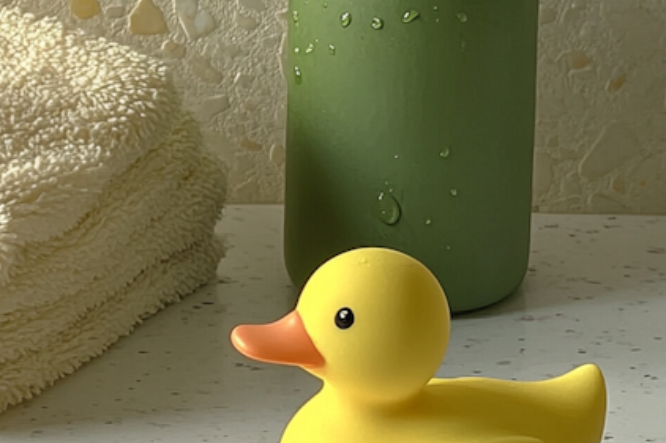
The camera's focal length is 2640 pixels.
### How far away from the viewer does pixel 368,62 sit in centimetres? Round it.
Approximately 78 cm.

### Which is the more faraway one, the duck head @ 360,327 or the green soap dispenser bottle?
The green soap dispenser bottle.

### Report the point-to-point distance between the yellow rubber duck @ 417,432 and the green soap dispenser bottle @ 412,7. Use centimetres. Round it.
Approximately 17 cm.

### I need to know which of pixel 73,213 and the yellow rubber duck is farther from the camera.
Pixel 73,213.

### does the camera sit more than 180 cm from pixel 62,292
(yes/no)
No.

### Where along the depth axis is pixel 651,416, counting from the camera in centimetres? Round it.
Approximately 74 cm.

